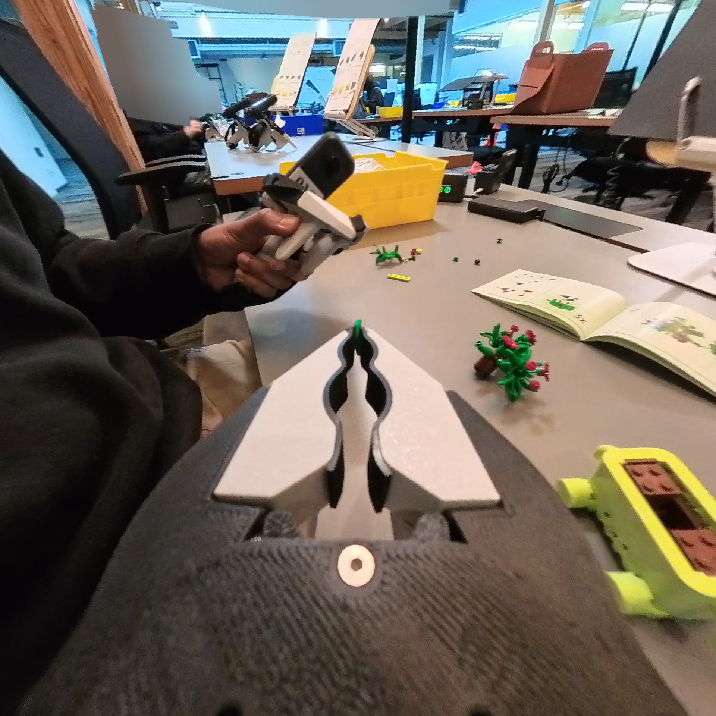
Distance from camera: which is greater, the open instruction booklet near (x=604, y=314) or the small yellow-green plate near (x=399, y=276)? small yellow-green plate
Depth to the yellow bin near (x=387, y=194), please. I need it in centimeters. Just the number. 55.4
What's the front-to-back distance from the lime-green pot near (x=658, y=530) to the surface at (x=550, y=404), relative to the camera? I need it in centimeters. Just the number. 11.0
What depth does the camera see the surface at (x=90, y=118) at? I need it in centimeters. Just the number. 103.8
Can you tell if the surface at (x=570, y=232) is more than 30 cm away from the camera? Yes
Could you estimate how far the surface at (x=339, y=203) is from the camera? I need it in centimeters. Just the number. 53.4
